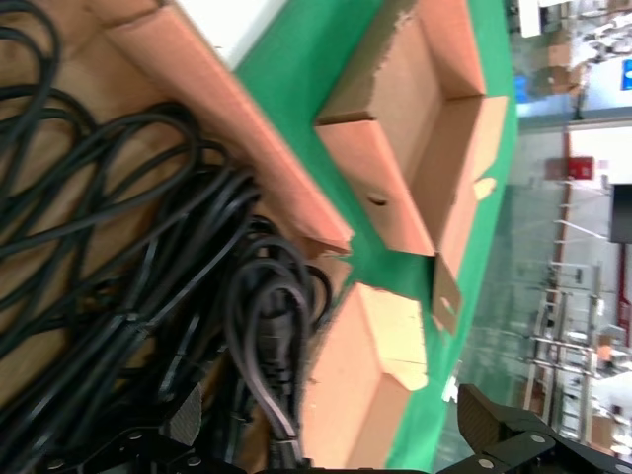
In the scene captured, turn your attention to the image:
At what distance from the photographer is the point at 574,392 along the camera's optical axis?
156.48 inches

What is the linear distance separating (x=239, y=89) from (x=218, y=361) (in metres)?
0.152

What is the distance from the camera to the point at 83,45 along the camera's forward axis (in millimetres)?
171

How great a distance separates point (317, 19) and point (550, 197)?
18.406 feet

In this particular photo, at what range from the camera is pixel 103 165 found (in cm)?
17.4

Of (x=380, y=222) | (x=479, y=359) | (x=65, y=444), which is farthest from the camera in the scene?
(x=479, y=359)

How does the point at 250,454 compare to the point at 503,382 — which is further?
the point at 503,382

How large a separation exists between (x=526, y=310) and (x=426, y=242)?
4.695 metres

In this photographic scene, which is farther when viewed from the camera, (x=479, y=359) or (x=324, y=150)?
(x=479, y=359)

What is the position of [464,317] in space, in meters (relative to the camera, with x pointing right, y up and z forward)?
(0.242, -0.130, 0.636)

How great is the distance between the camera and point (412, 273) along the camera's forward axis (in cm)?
46.1

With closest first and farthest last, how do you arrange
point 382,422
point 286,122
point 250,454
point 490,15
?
1. point 250,454
2. point 286,122
3. point 382,422
4. point 490,15

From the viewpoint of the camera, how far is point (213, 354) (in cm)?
20.6

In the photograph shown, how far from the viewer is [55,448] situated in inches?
5.56

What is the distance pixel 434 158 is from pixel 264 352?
0.330m

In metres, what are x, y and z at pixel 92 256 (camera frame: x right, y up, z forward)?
(-0.107, -0.008, 0.181)

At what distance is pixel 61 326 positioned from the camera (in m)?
0.169

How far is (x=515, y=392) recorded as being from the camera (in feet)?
13.421

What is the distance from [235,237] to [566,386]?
4.926m

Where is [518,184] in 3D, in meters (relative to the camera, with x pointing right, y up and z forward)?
(2.118, 0.574, 4.049)

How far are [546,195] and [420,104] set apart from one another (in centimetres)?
522.6

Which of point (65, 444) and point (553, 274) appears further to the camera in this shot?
point (553, 274)

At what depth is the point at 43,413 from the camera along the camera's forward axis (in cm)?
14.6
